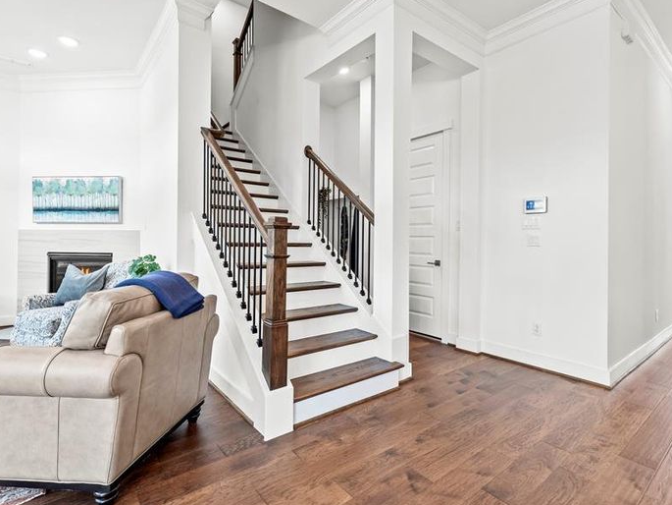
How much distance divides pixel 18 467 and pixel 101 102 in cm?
470

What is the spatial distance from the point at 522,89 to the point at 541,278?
5.52 ft

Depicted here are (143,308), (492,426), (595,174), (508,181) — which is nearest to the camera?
(143,308)

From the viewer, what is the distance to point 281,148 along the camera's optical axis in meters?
4.55

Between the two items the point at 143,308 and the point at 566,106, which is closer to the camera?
the point at 143,308

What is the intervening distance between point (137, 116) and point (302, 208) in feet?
8.68

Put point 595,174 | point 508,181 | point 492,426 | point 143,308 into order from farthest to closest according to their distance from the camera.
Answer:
1. point 508,181
2. point 595,174
3. point 492,426
4. point 143,308

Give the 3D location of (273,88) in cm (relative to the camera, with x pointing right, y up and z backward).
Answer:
(-76, 202, -470)

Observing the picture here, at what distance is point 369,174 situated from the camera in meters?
4.68

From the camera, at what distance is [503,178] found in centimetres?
346

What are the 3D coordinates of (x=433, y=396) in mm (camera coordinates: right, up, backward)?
(704, -1028, -2725)

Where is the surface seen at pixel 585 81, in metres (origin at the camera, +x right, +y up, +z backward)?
(1.96, 1.35, -2.86)

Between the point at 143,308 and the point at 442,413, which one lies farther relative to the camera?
the point at 442,413

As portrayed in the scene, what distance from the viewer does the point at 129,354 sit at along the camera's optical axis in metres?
1.66

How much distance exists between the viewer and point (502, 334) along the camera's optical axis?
11.5ft

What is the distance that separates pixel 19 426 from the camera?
164 cm

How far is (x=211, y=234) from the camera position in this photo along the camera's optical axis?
10.8 feet

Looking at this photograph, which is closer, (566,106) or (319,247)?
(566,106)

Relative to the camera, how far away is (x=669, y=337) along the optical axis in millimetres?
4070

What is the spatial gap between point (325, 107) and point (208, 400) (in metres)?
4.47

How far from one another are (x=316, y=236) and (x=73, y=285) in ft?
7.70

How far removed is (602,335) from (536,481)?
62.8 inches

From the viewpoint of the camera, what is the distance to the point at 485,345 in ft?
12.0
